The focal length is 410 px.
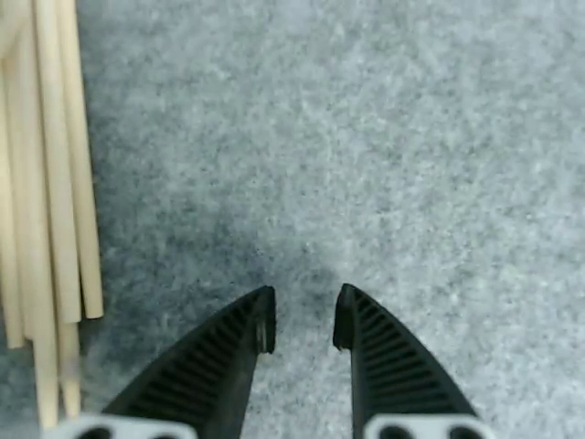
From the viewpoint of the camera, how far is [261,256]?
0.434 feet

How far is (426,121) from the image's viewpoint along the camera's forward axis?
13.6 centimetres

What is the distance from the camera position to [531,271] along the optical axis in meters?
0.138

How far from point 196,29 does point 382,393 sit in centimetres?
11.7

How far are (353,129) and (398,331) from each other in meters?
0.066

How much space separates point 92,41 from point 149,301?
0.083m

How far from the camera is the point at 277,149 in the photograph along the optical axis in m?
0.133

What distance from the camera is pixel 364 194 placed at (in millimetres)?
135

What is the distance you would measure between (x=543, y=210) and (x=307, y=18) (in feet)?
0.329

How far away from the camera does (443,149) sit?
0.136 metres

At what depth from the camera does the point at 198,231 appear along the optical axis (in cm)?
13.1

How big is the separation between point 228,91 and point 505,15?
0.312 feet

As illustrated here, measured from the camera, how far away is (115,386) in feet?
0.423

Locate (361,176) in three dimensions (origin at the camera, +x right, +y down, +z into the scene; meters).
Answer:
(0.019, -0.014, 0.135)

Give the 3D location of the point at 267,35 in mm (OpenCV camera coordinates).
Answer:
(-12, -59, 132)

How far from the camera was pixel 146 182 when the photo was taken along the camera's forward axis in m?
0.130

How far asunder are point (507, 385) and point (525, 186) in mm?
66

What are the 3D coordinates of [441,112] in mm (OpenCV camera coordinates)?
(45, -35, 136)
